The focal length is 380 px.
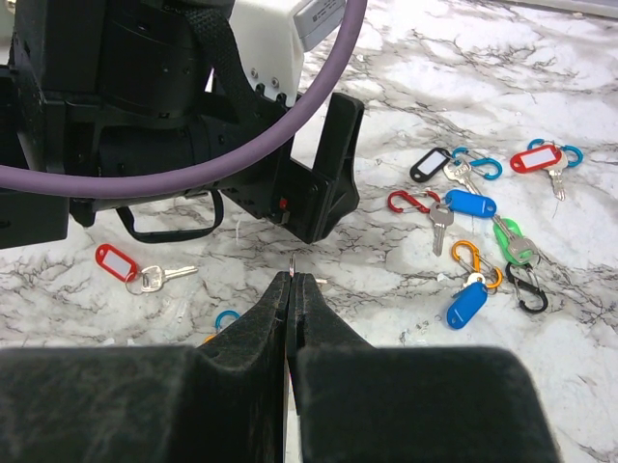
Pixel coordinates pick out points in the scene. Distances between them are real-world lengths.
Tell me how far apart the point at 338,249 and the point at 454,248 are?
106mm

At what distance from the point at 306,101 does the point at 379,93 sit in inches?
13.05

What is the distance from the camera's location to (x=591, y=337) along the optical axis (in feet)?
1.03

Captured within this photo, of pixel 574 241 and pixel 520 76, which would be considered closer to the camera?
pixel 574 241

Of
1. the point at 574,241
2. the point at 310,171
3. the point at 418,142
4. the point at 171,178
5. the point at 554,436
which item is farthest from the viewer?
the point at 418,142

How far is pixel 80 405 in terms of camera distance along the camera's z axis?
31 mm

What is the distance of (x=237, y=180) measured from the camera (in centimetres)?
24.2

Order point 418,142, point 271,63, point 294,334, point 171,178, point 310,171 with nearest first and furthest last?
1. point 294,334
2. point 171,178
3. point 271,63
4. point 310,171
5. point 418,142

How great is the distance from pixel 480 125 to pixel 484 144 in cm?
2.5

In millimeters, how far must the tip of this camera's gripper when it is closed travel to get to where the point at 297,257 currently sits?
205

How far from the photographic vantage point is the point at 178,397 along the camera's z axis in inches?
1.23

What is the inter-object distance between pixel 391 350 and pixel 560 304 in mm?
364

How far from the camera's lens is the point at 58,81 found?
0.14 m

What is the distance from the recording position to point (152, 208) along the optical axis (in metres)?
0.38

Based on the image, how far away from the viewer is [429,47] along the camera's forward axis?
45.9 cm

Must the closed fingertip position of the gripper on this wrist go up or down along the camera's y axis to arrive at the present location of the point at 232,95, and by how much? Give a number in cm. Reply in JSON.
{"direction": "up", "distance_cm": 8.3}

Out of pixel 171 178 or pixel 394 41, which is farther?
pixel 394 41

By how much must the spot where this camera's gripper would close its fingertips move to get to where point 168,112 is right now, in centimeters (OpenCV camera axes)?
(-5.5, -7.0, 1.4)

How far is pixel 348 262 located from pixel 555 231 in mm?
199

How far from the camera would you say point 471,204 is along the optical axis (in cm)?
36.2

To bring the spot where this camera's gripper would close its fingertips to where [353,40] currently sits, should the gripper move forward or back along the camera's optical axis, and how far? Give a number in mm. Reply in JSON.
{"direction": "back", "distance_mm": 18}

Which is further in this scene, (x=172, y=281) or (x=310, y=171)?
(x=172, y=281)

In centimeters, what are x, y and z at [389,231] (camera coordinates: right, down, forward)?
(7.5, -0.2, 36.1)

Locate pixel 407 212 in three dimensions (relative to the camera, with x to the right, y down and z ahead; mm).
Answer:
(94, -20, 368)

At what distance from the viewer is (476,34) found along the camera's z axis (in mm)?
467

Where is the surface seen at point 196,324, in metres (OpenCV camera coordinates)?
(-0.099, 0.079, 0.330)

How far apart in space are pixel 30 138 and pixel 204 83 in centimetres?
7.7
